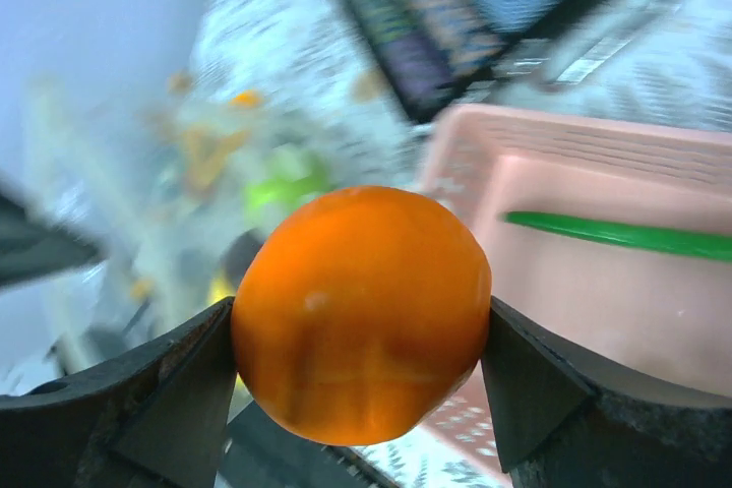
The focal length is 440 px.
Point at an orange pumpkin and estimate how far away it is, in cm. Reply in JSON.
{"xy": [362, 307], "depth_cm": 10.3}
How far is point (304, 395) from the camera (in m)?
0.110
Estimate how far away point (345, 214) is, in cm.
11.3
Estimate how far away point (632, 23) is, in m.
0.309
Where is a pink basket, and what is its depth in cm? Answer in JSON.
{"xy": [682, 315], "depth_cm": 27.2}
